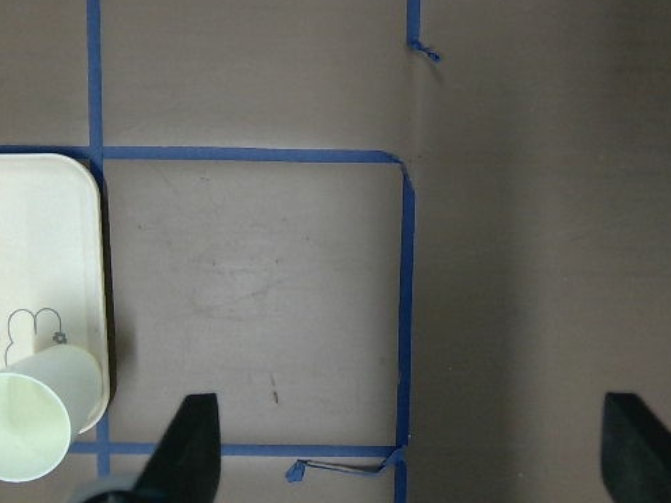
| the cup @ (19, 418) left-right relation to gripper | left |
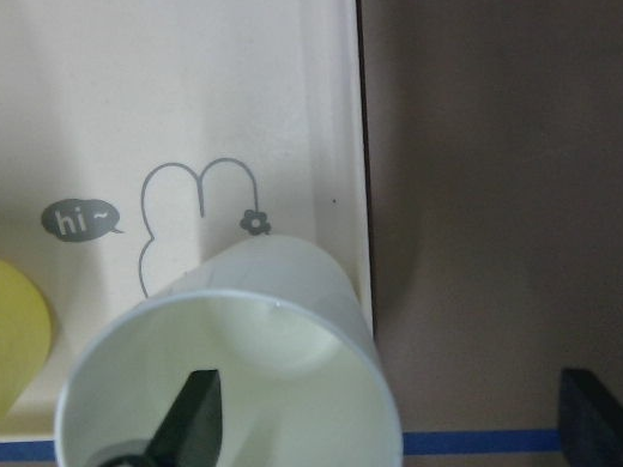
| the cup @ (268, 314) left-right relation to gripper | left |
